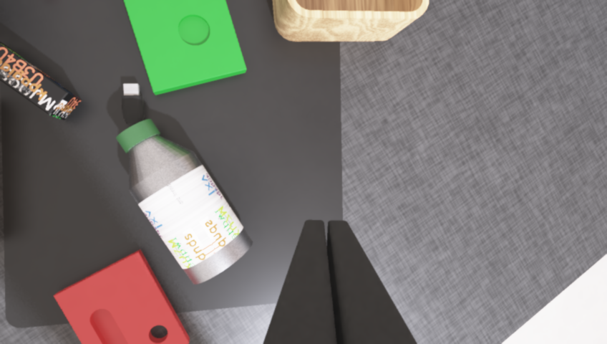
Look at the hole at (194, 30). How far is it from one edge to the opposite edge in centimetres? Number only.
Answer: 2.6
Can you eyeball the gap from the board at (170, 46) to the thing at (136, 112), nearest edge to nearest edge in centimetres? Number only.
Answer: 1.0
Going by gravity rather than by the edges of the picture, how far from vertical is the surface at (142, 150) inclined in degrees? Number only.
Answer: 57
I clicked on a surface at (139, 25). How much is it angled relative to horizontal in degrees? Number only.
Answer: 0
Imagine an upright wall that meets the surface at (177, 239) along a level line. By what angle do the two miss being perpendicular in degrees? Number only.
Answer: 35
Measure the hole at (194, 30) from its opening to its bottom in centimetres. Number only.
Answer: 0.4
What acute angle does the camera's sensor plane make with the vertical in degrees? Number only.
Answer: 76
